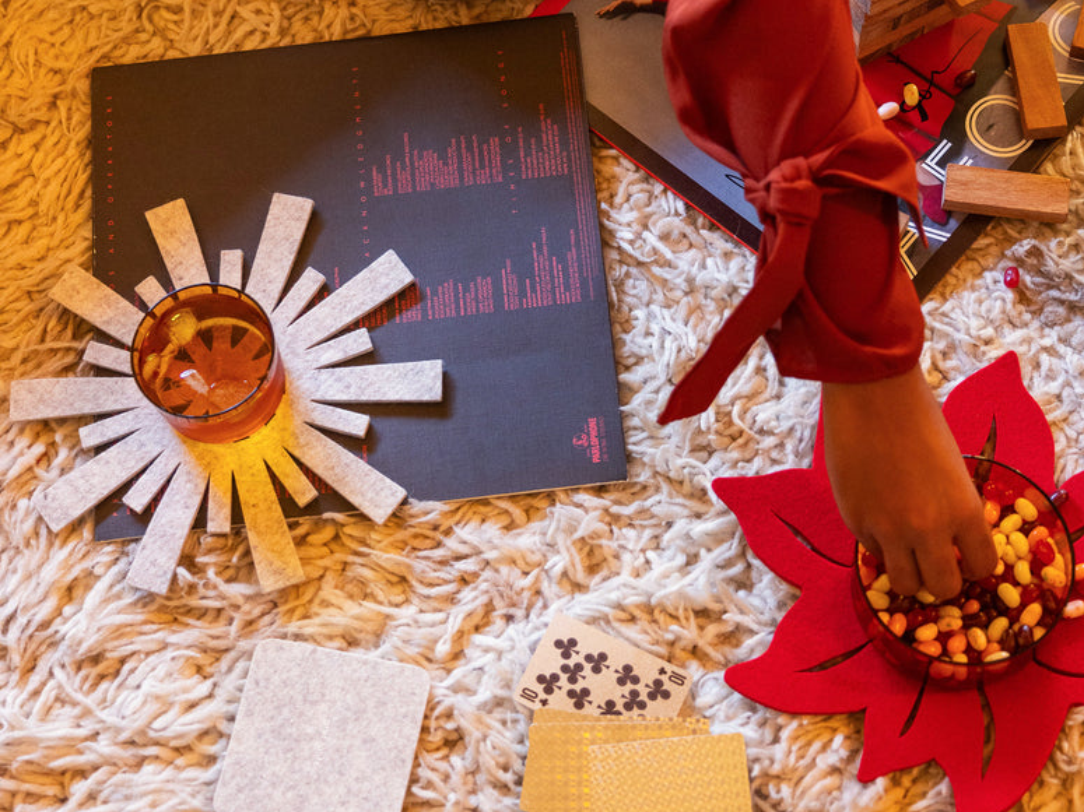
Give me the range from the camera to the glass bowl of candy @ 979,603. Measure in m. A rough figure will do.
1.07
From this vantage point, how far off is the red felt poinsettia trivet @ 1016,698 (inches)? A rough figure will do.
43
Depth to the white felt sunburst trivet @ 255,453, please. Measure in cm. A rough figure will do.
118
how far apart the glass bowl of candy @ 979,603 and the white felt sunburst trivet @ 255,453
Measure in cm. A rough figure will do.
43
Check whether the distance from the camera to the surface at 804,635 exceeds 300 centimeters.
no
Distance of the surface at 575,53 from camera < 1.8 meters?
yes
